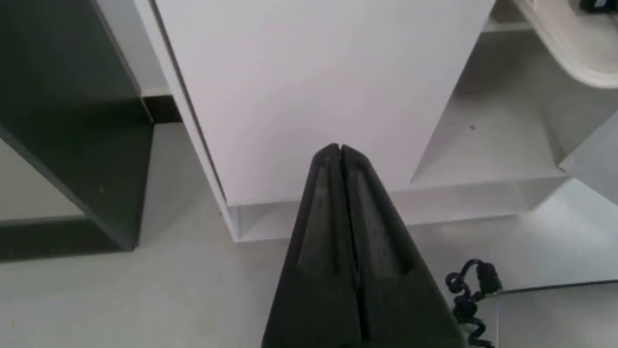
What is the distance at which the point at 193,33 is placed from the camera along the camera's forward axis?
244 millimetres

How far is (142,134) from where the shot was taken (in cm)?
59.2

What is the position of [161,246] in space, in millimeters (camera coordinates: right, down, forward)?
(-206, 102, 538)

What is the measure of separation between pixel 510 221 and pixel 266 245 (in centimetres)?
36.1

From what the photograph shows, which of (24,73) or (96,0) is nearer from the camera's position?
(24,73)

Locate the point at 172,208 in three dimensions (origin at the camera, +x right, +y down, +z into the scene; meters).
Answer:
(-0.202, 0.052, 0.569)

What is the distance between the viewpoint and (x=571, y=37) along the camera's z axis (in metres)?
0.27

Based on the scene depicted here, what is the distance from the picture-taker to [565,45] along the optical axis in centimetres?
26.9

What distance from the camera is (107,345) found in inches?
18.65

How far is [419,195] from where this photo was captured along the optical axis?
560mm

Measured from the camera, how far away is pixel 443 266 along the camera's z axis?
537 millimetres

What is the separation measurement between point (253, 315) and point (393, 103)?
327 millimetres

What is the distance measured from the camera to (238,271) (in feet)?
1.72

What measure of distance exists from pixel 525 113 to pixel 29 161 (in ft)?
1.80

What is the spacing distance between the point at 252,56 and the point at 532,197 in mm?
466

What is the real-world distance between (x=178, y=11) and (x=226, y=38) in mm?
33

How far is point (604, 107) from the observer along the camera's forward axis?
39.2cm

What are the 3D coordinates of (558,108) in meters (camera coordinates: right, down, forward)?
(0.299, -0.079, 0.463)

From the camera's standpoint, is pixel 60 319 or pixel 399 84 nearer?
pixel 399 84

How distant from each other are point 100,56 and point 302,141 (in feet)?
0.97
